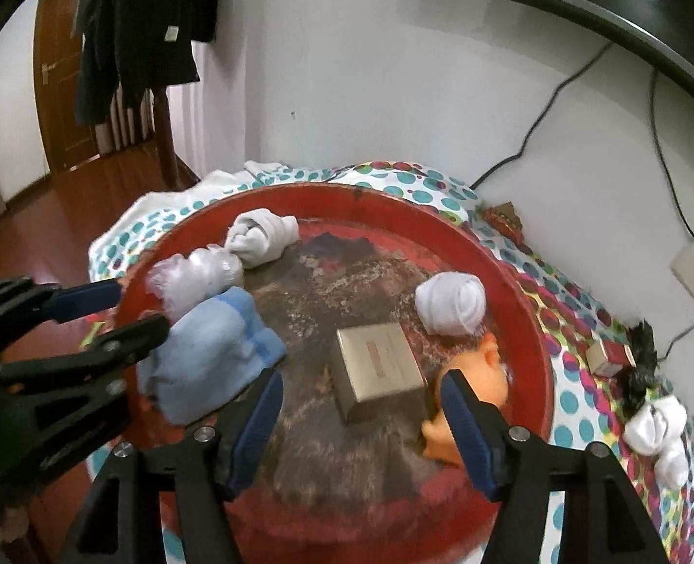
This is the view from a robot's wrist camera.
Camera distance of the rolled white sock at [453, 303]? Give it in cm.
Roughly 20.5 cm.
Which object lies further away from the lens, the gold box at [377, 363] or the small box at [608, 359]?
The small box is further.
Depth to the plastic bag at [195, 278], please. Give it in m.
Somewhere near 0.191 m.
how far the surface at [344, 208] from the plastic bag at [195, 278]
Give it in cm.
Around 17.2 cm, point to point.
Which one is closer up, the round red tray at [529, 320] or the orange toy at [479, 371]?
Looks like the orange toy.
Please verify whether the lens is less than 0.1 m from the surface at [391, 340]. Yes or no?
no
